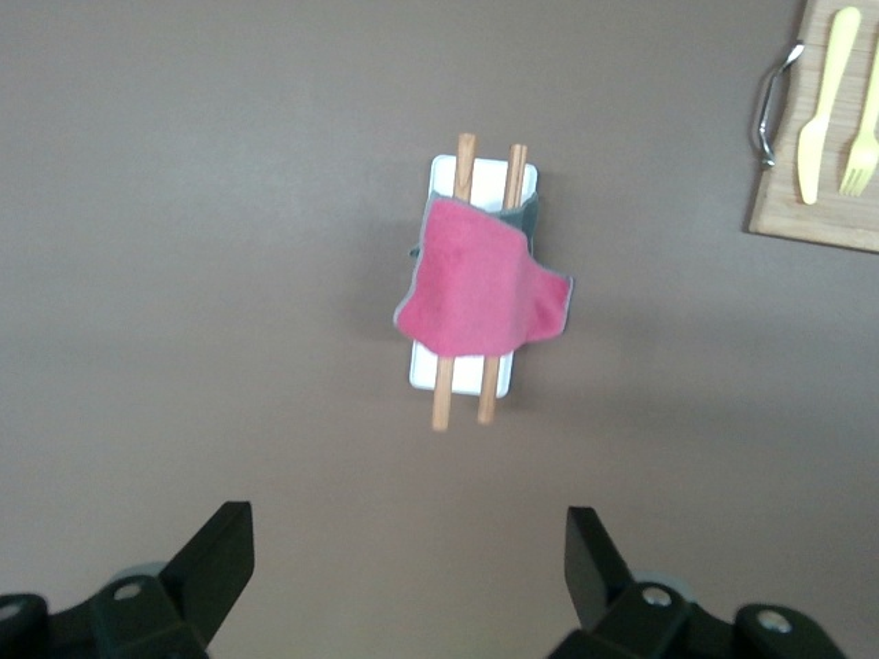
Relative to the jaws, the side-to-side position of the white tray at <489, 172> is 56 mm right.
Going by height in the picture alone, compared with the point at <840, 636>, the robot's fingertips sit higher.
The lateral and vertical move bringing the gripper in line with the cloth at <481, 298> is 41 mm right and 68 mm up.
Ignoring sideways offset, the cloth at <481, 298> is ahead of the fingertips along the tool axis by 289 mm.
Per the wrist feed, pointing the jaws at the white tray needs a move up.
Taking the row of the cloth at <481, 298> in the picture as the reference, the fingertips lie below it.
